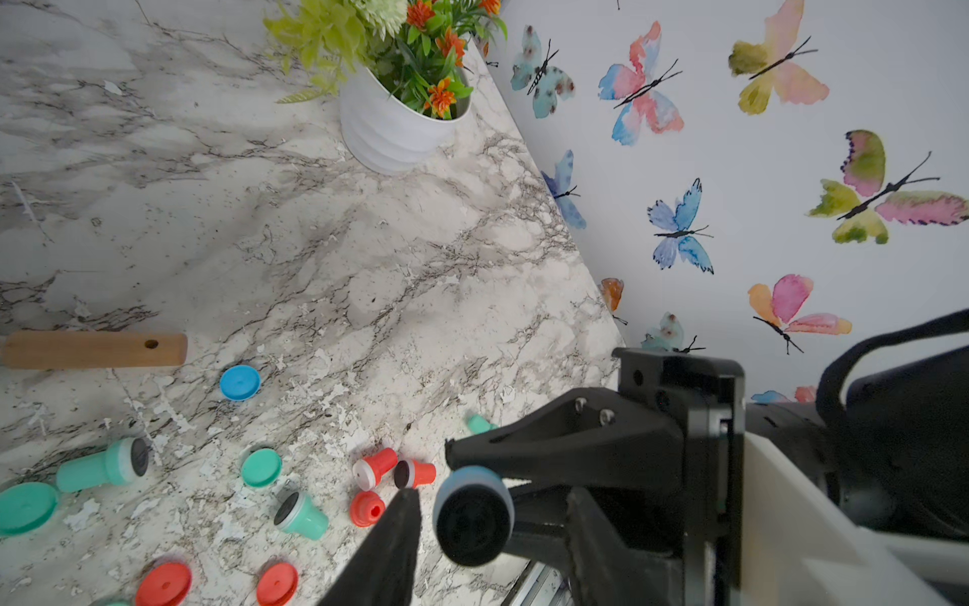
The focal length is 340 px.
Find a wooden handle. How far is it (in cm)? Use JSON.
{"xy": [156, 352], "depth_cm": 23.4}
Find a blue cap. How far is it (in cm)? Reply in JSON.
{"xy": [240, 382], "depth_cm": 27.5}
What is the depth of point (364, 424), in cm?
32.5
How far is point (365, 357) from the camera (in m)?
0.343
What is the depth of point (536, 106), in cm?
66.7
